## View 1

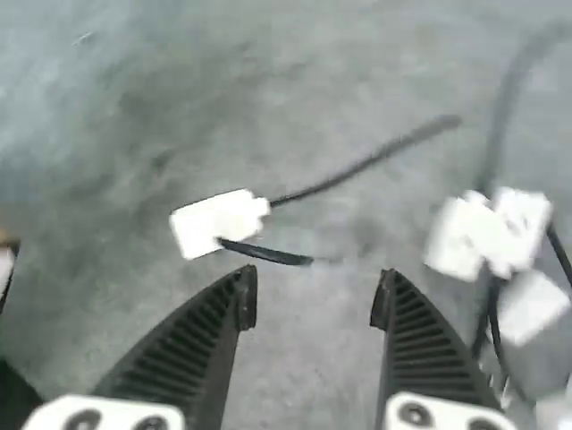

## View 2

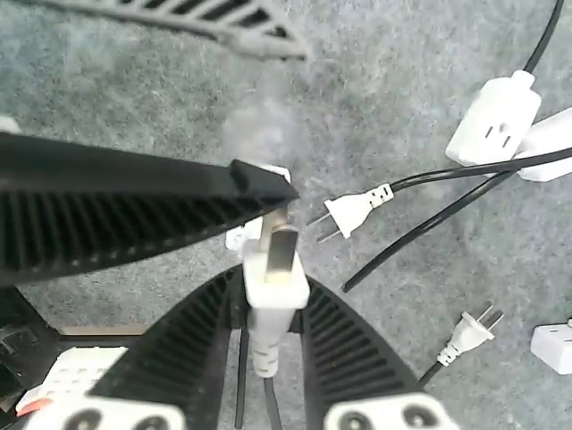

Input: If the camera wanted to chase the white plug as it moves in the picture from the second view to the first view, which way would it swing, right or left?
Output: left
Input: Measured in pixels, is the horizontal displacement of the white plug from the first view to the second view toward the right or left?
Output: right
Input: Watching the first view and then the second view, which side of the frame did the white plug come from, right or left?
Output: left
